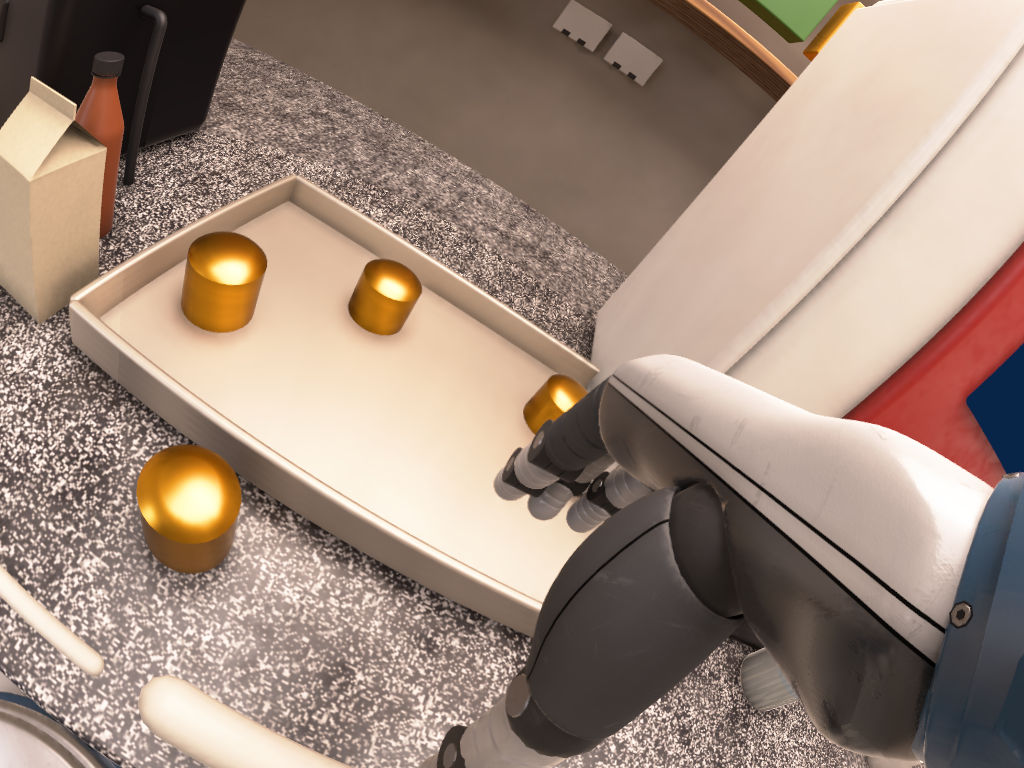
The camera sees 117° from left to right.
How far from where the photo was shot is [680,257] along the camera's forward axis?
0.680m

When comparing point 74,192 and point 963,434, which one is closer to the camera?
point 74,192

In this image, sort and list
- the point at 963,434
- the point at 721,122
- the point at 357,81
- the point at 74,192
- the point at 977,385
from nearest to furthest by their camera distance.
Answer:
1. the point at 74,192
2. the point at 977,385
3. the point at 963,434
4. the point at 721,122
5. the point at 357,81

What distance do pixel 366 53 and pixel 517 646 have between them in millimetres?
1935

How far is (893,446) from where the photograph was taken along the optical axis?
6.9 cm

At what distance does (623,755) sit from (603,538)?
453mm

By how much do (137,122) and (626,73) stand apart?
1437 mm

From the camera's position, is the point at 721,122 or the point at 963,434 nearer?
the point at 963,434

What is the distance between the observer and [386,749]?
12.05 inches

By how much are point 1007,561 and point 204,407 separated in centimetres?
44.4

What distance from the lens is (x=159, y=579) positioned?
295 mm

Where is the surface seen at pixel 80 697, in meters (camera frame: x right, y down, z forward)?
(-0.295, 0.214, 0.202)

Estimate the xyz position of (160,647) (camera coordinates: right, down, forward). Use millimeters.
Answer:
(-254, 190, 264)

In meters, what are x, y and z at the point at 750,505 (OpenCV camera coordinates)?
(0.045, 0.023, 0.085)

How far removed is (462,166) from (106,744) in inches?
48.98

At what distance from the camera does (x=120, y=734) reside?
0.204 meters

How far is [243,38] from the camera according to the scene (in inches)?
60.59

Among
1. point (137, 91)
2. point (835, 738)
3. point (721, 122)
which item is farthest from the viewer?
point (721, 122)

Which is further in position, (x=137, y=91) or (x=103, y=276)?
(x=137, y=91)

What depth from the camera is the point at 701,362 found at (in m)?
0.462

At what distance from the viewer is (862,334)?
1.231ft

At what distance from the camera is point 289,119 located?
2.835ft

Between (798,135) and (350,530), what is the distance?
2.207ft
